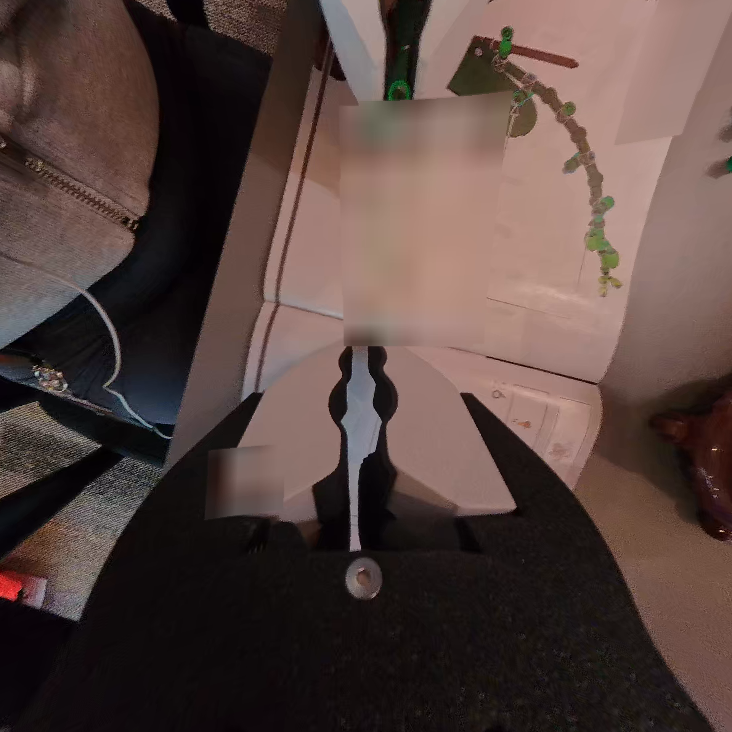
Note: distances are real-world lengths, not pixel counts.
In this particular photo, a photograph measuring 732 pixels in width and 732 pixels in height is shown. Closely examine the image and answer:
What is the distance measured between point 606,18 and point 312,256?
17.9 cm

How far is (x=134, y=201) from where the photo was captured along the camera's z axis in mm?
184

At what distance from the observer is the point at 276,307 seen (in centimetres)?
15.4

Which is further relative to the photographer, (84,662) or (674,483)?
(674,483)

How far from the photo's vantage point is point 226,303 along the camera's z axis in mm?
154

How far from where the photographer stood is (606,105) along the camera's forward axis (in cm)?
14.9

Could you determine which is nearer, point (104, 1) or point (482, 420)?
point (482, 420)

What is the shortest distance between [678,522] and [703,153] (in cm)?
18.9

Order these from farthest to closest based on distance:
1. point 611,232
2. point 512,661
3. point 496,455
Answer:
1. point 611,232
2. point 496,455
3. point 512,661

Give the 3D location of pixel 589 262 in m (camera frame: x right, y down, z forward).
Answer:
(0.112, -0.052, 0.154)

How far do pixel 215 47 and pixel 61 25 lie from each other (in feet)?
0.563

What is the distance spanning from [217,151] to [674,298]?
0.328m

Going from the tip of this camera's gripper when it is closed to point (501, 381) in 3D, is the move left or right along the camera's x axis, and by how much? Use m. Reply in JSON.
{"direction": "right", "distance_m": 0.070}

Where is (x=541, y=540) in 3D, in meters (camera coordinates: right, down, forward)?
(0.033, 0.033, 0.058)

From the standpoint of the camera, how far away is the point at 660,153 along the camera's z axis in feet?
0.495

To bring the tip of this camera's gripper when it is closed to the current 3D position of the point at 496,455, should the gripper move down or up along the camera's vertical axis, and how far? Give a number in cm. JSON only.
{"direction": "down", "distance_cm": 3.2}

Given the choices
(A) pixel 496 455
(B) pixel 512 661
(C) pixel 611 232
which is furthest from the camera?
(C) pixel 611 232

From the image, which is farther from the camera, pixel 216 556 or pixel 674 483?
pixel 674 483

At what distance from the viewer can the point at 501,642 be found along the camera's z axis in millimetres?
43

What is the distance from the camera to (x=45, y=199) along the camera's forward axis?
0.149 m

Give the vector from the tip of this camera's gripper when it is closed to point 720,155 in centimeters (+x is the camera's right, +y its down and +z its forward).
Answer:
(17.6, -9.3, 0.8)

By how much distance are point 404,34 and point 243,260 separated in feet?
0.415

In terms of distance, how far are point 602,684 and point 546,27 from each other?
0.234 m

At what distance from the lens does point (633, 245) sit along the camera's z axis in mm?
154

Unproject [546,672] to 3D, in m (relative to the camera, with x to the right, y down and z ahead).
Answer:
(0.024, 0.040, 0.040)

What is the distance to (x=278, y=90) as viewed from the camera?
0.146 m

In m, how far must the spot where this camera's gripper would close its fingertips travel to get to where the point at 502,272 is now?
0.079
